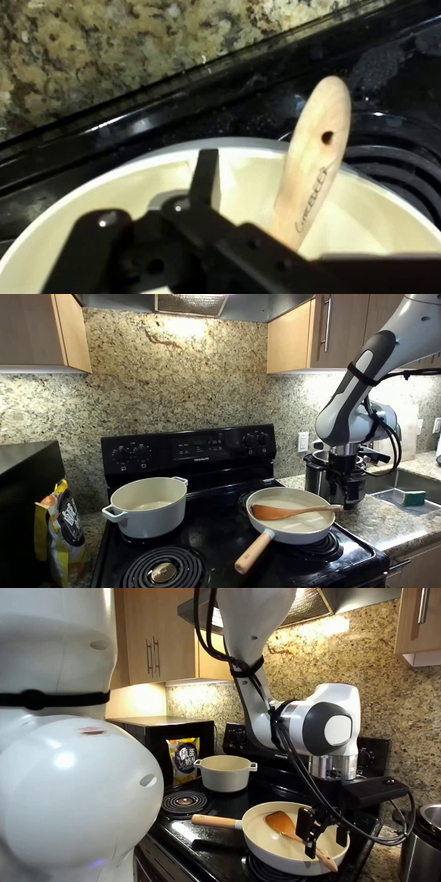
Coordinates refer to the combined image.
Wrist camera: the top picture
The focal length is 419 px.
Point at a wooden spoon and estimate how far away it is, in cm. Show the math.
Position in the image: (309, 174)
Edge pixels: (286, 154), (338, 171)
Apparent span = sqrt((338 - 286)^2 + (171 - 154)^2) = 55 px
True span ≈ 2.3 cm
Depth = focal length * true span / apparent span = 419 * 2.3 / 55 = 17.5 cm
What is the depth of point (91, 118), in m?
0.26
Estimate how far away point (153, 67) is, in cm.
29.8
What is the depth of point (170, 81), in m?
0.29
